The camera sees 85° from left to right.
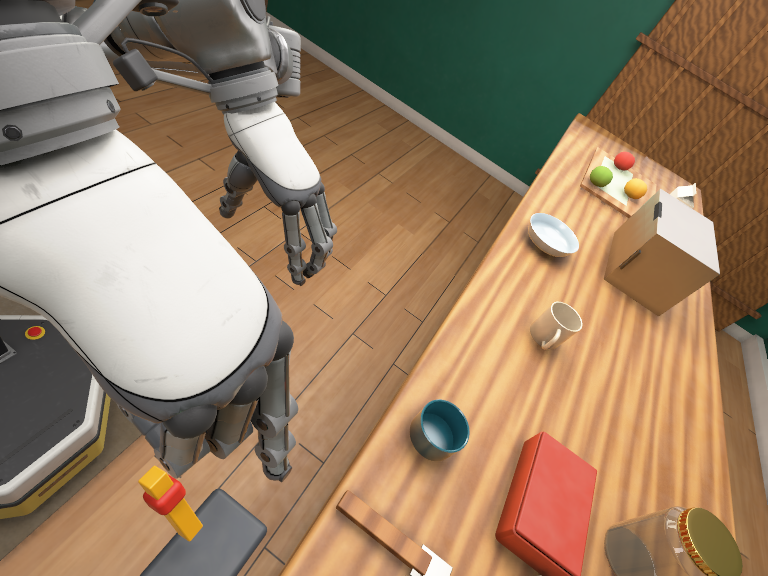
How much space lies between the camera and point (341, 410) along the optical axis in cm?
175.9

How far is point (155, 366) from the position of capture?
0.135 metres

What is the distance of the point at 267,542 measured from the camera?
1384 mm

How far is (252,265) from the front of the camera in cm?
205.9

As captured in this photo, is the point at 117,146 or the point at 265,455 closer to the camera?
the point at 117,146

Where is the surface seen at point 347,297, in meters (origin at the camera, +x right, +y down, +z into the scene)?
(-0.186, 0.048, 2.147)

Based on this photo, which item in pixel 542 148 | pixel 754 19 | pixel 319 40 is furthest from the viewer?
pixel 319 40

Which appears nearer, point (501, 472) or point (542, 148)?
point (501, 472)

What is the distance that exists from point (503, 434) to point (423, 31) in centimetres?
317.9

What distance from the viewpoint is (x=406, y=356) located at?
2.049 m

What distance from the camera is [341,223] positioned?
247.8cm

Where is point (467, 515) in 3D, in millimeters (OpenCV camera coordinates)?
(148, 404, 749)

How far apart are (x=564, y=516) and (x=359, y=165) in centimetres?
255.3

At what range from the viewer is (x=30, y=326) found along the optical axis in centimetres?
128.2

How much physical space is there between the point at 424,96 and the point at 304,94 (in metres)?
0.958

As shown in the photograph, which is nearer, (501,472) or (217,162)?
(501,472)

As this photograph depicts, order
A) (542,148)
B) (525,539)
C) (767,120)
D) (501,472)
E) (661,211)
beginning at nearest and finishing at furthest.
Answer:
(525,539), (501,472), (661,211), (767,120), (542,148)

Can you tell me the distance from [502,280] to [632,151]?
66.45 inches

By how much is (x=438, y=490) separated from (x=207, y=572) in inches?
15.32

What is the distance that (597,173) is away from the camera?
5.733 ft

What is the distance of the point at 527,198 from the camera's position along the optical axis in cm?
155.8

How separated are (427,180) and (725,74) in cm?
182.7

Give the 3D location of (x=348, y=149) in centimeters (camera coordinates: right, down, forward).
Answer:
(-25.2, -98.2, 298.8)
